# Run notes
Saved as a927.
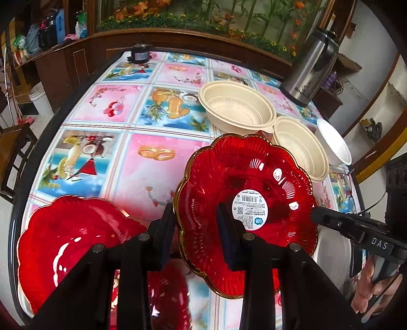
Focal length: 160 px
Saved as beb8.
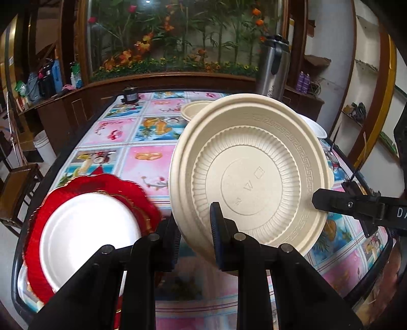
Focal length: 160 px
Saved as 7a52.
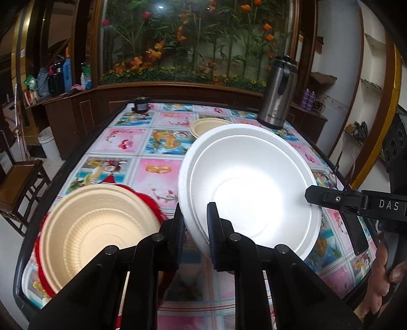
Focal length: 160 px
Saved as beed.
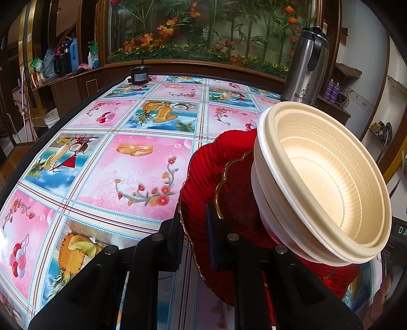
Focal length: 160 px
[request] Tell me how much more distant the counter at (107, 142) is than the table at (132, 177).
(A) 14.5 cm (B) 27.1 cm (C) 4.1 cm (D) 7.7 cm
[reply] C
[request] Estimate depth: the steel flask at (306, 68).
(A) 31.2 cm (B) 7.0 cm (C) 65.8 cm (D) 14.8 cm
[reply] A
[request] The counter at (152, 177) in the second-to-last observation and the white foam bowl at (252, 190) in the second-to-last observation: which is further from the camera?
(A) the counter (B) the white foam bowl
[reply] A
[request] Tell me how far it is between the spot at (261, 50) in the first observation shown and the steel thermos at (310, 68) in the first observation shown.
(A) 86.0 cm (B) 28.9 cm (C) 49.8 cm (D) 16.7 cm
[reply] A
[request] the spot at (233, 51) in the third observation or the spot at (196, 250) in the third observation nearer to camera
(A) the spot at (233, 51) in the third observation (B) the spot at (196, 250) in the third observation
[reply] B
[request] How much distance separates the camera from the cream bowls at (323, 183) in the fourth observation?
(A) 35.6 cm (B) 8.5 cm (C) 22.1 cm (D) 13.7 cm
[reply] D
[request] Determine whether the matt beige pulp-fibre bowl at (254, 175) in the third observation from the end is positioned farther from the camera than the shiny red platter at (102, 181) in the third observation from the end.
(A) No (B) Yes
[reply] A
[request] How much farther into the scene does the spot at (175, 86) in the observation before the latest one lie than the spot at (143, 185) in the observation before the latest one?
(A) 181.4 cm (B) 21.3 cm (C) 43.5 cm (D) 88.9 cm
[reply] D
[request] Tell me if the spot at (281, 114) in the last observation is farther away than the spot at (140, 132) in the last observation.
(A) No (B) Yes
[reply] A
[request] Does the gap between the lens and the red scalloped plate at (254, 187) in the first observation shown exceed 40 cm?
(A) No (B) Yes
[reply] A
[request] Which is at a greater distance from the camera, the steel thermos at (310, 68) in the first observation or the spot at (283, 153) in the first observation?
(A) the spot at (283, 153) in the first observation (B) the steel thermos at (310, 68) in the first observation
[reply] B
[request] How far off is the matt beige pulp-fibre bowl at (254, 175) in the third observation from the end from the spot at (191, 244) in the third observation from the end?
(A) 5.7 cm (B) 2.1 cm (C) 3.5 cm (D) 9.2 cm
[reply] D
